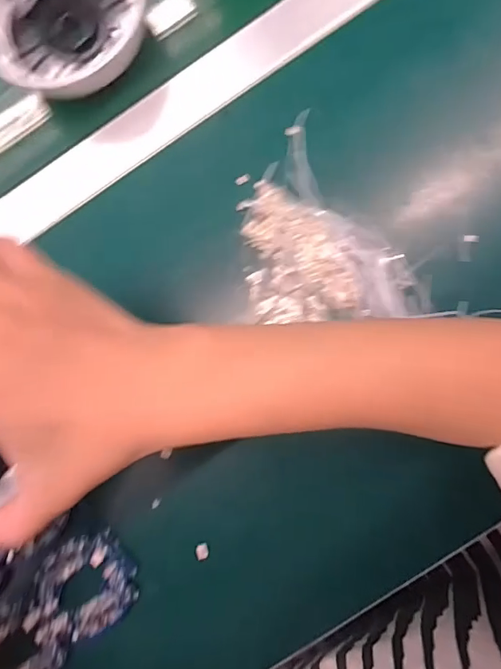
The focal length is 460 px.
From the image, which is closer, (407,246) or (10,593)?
(10,593)

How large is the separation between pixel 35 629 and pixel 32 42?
1.380ft

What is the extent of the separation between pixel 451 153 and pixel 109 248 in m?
0.287

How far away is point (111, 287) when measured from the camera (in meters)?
0.336

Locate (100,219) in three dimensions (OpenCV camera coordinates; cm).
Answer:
(-10.9, -8.4, 33.6)

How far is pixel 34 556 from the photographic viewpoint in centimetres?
32.5

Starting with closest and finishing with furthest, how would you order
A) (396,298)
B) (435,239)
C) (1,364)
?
(1,364) → (396,298) → (435,239)

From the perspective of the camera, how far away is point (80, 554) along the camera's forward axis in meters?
0.319

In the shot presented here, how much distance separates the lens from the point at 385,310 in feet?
1.029

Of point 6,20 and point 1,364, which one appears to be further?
point 6,20

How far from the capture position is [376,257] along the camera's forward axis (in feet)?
1.035

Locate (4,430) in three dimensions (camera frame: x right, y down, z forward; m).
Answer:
(-0.087, 0.034, 0.164)

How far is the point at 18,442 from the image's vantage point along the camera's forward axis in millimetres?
167

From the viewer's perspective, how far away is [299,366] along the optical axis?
20.6 cm

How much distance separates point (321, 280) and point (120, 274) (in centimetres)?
14.5

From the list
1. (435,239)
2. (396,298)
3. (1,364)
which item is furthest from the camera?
(435,239)

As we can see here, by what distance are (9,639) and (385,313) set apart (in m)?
0.344

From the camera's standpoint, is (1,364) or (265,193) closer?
(1,364)

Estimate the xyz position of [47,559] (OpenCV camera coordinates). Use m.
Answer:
(-0.143, 0.158, 0.324)

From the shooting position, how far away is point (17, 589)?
32.6 centimetres

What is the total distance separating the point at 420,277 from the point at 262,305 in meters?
0.166

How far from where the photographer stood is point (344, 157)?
385 mm
